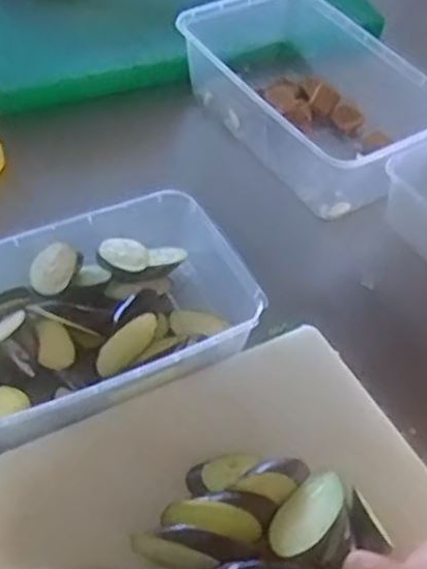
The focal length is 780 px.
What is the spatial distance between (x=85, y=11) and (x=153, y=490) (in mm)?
572

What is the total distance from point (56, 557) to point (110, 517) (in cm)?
4.3

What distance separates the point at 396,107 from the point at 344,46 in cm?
8.5

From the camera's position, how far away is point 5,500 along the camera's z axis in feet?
1.600

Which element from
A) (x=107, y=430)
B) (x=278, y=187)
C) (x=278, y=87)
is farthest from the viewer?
(x=278, y=87)

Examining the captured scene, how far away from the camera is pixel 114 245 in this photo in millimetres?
618

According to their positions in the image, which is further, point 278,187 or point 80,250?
point 278,187

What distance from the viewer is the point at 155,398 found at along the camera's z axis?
1.836 feet

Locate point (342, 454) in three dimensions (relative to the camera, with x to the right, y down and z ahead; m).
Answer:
(0.091, 0.119, 0.537)

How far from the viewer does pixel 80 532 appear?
19.14 inches

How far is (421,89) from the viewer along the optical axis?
745 millimetres

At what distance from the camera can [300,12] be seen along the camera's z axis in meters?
0.832

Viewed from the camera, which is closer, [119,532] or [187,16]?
[119,532]

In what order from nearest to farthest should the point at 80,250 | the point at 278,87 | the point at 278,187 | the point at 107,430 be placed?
the point at 107,430
the point at 80,250
the point at 278,187
the point at 278,87

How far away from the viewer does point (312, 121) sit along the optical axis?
2.626ft

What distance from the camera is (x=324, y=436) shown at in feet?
1.797

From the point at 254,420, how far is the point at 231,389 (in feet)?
0.097

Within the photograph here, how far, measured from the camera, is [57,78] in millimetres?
828

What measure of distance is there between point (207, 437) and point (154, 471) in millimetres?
47

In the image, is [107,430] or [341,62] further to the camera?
[341,62]

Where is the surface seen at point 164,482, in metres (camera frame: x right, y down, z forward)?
(-0.034, 0.136, 0.522)

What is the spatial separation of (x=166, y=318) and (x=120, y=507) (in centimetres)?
15.7

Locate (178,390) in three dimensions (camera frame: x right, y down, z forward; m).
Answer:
(-0.026, 0.078, 0.566)
